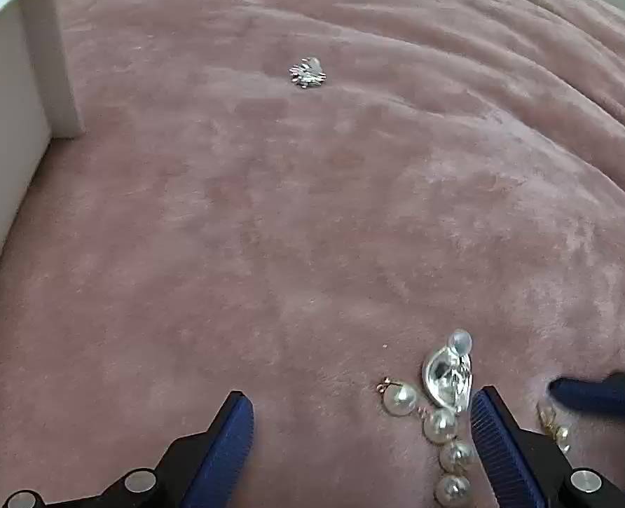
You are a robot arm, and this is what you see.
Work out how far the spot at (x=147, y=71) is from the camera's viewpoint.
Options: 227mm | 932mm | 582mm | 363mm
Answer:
227mm
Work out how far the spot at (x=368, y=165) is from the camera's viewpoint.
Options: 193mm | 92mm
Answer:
193mm
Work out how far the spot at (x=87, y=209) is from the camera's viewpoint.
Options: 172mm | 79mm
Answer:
172mm
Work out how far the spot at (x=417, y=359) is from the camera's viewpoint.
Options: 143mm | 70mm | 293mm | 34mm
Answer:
143mm
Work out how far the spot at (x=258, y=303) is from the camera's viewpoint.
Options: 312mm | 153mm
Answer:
153mm
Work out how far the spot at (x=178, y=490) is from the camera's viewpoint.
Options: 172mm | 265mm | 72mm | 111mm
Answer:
72mm
